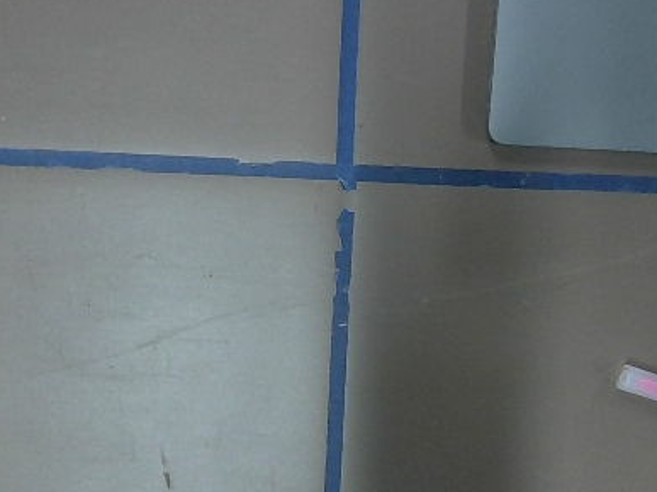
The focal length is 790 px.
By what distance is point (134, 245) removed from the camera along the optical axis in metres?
0.472

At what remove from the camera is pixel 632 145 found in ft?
1.479

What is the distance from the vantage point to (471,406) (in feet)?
1.564

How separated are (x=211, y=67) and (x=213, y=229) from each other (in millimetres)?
94

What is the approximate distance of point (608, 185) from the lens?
46.3cm

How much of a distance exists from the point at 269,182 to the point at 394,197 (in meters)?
0.075

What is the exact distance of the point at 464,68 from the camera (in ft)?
1.507

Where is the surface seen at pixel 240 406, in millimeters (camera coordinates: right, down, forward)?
(-54, 99, 479)

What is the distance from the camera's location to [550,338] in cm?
47.2

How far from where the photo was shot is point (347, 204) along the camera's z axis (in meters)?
0.468

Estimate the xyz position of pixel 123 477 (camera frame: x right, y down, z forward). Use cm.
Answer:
(-12.8, 14.4, 48.5)

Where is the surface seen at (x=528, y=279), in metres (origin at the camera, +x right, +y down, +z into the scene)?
(0.120, 0.020, 0.469)

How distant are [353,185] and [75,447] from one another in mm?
235

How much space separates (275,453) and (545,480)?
169mm

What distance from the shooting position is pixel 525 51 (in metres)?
0.449

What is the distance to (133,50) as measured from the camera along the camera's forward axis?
1.516 feet

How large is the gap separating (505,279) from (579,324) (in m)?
0.054

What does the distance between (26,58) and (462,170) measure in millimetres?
261
